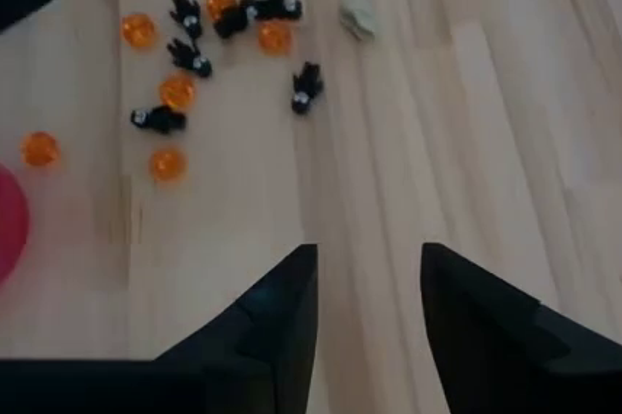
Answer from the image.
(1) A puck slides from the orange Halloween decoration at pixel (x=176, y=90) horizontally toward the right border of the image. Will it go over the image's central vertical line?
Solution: Yes
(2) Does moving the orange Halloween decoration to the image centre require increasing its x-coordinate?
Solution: Yes
